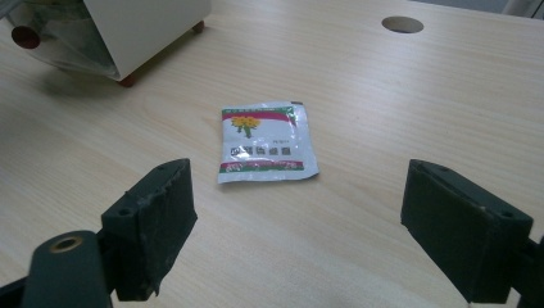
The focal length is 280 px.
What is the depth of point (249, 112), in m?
0.227
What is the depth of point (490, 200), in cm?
6.7
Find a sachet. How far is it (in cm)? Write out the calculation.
Pixel: (267, 141)
Opposite edges: (222, 143), (309, 140)
Apparent size = √((309 − 222)² + (143 − 140)²) = 87 px
Real size ≈ 6.6 cm
Depth = focal length × real size ÷ apparent size = 280 × 6.6 ÷ 87 = 21.2 cm
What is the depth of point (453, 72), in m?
0.271
